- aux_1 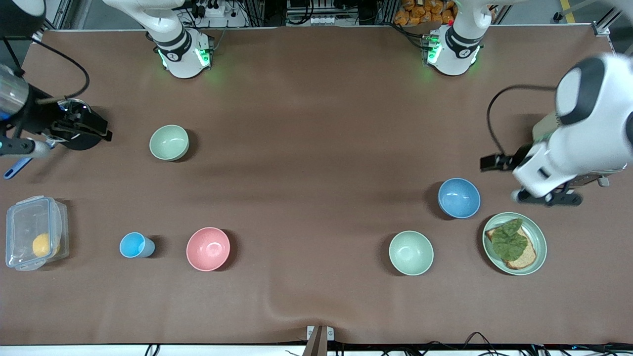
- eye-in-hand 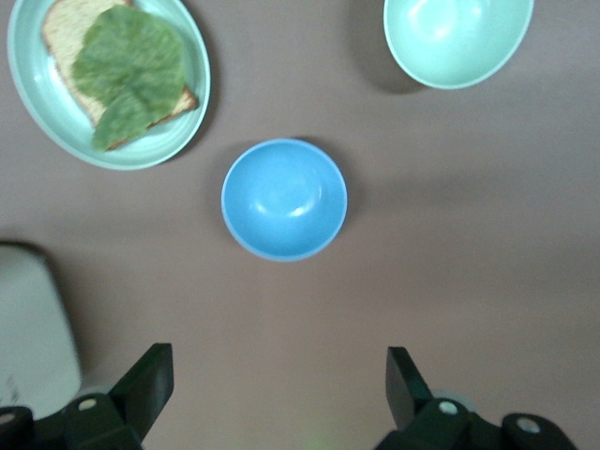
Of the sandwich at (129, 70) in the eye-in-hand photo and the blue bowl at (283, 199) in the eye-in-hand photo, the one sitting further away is the blue bowl.
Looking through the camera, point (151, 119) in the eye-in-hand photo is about 37 cm away.
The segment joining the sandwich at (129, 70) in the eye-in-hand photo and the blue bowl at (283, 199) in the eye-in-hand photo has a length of 21 cm.
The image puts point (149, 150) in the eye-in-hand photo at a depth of 41 cm.
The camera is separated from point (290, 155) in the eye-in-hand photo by 40 cm.
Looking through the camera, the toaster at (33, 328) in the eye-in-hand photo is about 42 cm away.
